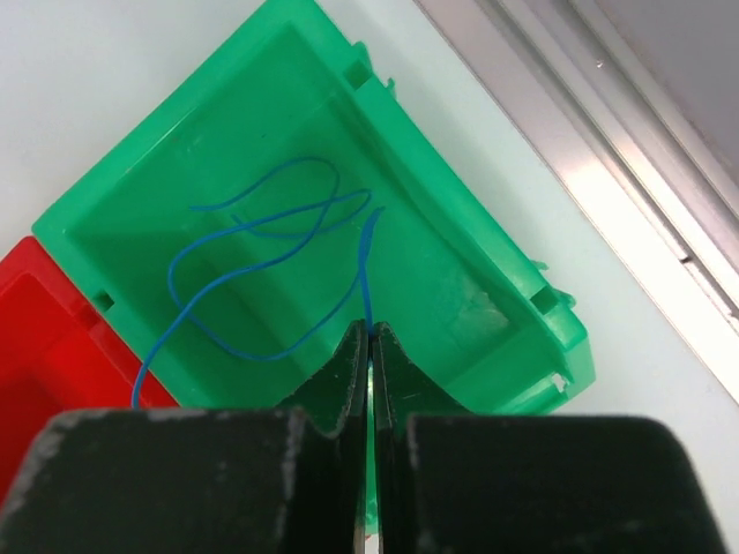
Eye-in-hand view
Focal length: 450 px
dist the point at 248,503 to the point at 422,284? Report lengths in inches. Leave out the unit.
Answer:
7.5
Under 0.72 in from the camera, the point at 620,533? Yes or no?
Answer:
No.
Which of the point at 259,240 and the point at 248,503 is the camera farther from?
Answer:
point at 259,240
What is the distance between the camera and the point at 331,308? Report lengths in inches. Leave out the unit.
Answer:
8.8
Let me know the depth of the point at 422,284. Report lengths in inches. Leave out the unit.
Answer:
8.6
how far is the point at 259,240 from the point at 331,308 in real life
Report lengths in inches. Leave out the unit.
Answer:
1.9
